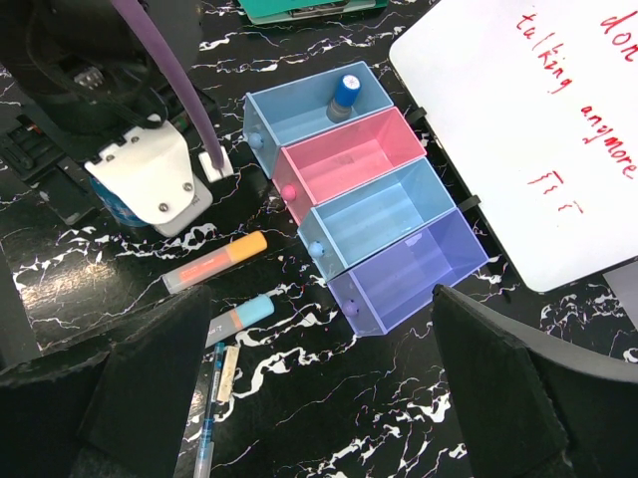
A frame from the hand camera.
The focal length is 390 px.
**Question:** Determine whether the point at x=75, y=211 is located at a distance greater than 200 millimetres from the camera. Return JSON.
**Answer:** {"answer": true}

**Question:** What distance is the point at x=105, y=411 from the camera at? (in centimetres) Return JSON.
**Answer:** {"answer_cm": 7.9}

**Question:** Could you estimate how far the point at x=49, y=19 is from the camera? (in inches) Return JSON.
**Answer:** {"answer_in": 7.0}

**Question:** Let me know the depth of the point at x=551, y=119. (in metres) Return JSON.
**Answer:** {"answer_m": 0.477}

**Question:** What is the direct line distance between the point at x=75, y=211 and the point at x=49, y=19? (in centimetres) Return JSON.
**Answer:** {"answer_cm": 12.5}

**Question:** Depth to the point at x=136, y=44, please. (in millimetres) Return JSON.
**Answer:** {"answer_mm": 179}

